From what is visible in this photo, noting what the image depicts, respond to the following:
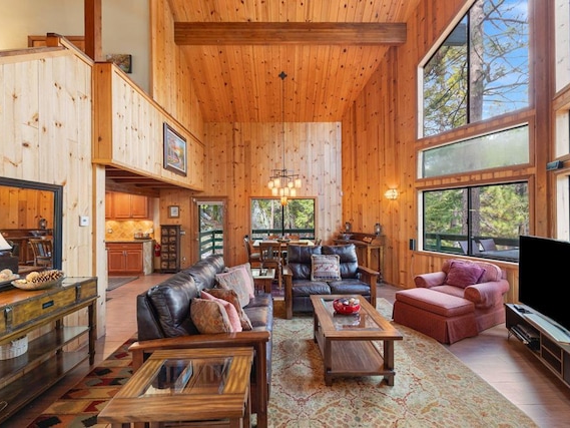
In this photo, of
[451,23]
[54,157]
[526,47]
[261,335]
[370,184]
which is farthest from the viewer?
[370,184]

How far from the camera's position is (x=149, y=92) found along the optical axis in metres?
4.70

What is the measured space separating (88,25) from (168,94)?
6.75ft

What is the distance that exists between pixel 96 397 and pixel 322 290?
2730 mm

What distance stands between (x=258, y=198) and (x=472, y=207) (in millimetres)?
5037

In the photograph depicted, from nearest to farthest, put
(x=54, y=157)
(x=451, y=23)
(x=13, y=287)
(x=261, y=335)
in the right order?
1. (x=261, y=335)
2. (x=13, y=287)
3. (x=54, y=157)
4. (x=451, y=23)

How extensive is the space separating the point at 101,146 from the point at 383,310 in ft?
14.7

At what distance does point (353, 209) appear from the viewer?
743 centimetres

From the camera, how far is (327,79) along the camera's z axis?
669cm

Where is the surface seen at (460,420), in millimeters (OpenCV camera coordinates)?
(1257, 1481, 2004)

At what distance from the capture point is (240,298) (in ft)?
9.66

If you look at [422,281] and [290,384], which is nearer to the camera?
[290,384]

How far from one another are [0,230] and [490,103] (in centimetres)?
591

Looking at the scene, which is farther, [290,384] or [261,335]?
[290,384]

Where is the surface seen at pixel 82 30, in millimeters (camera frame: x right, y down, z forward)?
(-3682, -3335, 4997)

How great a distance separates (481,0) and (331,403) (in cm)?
584

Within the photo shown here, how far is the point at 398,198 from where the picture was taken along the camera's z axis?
5.86 m

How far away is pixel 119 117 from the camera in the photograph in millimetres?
3522

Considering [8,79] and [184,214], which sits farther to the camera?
[184,214]

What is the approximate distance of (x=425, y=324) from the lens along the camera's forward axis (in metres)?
3.37

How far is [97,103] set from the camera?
3.30 metres

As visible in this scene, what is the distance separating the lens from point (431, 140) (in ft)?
16.5

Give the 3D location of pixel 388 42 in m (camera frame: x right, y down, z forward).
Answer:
(2.11, -3.50, 5.69)
